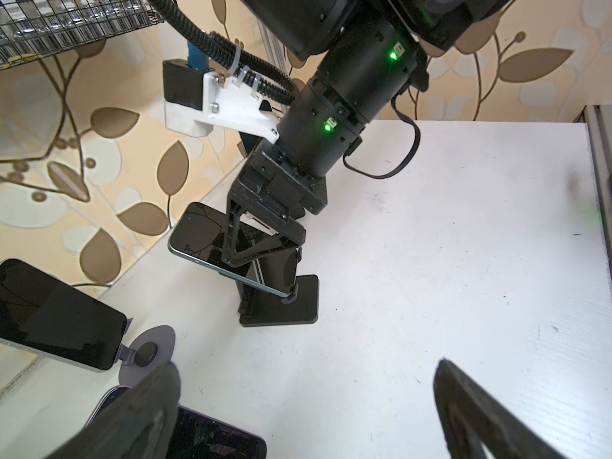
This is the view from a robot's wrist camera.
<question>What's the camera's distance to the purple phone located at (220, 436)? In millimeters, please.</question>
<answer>218 millimeters</answer>
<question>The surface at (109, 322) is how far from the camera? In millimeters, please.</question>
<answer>333 millimeters</answer>
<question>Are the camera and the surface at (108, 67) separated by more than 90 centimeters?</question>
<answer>no</answer>
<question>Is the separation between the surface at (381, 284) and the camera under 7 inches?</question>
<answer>no</answer>
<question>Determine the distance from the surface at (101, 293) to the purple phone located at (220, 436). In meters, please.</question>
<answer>0.452 meters</answer>
